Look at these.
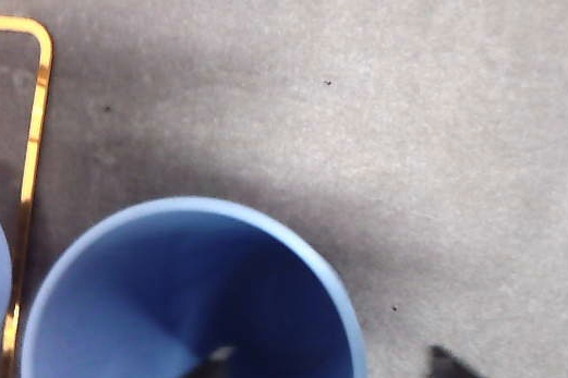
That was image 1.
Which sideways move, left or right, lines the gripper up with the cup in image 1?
Left

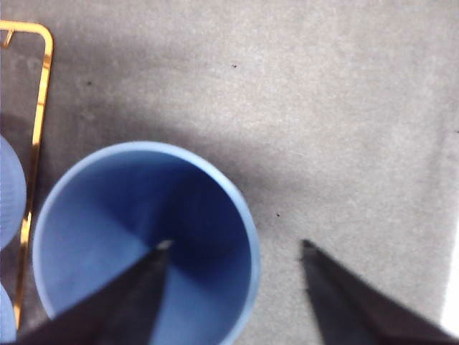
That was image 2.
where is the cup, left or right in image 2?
Left

